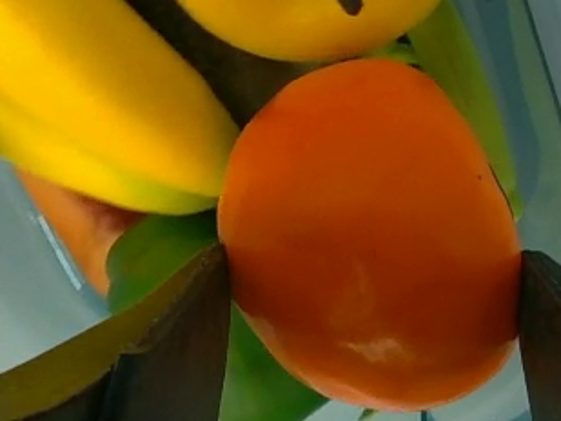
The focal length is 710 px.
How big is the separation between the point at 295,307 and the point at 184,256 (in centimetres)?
8.2

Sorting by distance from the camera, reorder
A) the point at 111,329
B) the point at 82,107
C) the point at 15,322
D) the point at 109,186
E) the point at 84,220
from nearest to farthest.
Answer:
the point at 111,329, the point at 82,107, the point at 109,186, the point at 84,220, the point at 15,322

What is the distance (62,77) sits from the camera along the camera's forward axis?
0.164 metres

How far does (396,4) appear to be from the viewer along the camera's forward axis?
0.163m

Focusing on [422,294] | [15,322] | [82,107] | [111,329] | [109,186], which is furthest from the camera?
[15,322]

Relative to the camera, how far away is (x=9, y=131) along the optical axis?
0.190 meters

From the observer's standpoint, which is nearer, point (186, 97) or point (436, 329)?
point (436, 329)

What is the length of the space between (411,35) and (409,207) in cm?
11.0

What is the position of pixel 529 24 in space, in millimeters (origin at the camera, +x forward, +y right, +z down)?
(166, 61, -46)

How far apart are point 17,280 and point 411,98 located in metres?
0.234

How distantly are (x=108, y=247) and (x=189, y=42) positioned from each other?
0.092 meters

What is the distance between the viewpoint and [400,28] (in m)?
0.170

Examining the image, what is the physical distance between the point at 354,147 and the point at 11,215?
21.9 cm

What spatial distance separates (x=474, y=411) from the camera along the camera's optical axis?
200mm

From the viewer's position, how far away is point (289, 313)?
138 mm

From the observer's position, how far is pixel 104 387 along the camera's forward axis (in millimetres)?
85

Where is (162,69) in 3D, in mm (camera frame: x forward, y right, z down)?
(175, -28, -34)

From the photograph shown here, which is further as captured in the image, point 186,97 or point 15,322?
point 15,322

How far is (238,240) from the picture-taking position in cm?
14.3

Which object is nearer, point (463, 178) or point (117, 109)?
point (463, 178)

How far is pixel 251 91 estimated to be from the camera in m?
0.213

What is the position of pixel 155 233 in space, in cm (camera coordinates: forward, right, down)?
(23.0, -3.8, 0.7)

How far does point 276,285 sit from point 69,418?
0.219 ft
